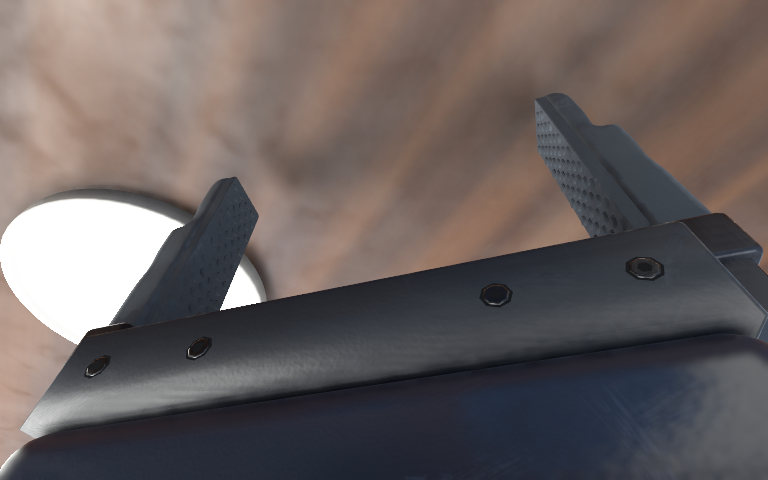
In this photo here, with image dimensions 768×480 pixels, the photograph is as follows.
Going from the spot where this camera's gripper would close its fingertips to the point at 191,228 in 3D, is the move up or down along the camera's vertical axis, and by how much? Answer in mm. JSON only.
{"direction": "down", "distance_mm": 25}

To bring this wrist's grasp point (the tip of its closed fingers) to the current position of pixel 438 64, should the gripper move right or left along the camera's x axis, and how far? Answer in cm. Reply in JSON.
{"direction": "right", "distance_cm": 2.0}

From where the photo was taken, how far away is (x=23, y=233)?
18.9 centimetres

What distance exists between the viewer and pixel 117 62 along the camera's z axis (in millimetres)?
148

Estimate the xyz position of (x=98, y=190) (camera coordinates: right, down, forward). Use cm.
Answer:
(-12.6, -2.2, 18.1)

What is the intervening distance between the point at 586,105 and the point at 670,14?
0.036 meters

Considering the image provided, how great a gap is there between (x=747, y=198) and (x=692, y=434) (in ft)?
0.646

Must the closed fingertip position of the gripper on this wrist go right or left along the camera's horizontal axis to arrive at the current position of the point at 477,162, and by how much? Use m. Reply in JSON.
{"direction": "right", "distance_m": 0.040}

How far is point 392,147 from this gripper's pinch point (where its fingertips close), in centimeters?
1.8

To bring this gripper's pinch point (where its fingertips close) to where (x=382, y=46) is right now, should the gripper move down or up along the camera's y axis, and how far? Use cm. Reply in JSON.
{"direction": "up", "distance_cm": 3.9}

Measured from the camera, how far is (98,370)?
73 mm

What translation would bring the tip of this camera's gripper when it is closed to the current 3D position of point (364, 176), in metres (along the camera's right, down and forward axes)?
(-0.008, 0.001, 0.024)

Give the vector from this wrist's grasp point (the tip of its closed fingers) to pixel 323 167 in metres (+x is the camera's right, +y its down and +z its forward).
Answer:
(-0.025, -0.002, 0.021)

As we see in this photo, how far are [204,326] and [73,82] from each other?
0.447 ft

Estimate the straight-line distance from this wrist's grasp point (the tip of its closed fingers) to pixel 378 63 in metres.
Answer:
0.035

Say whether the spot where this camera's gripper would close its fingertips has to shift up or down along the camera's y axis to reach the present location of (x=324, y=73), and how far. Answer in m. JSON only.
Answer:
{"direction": "up", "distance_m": 0.032}

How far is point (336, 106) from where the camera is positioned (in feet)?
0.518

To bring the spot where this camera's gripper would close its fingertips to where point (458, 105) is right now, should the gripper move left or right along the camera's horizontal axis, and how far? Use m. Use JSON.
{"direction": "right", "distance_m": 0.029}

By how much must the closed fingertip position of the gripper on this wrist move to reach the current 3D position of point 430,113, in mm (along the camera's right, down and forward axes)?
(18, -20, 6)

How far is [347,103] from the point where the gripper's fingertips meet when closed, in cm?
2.7
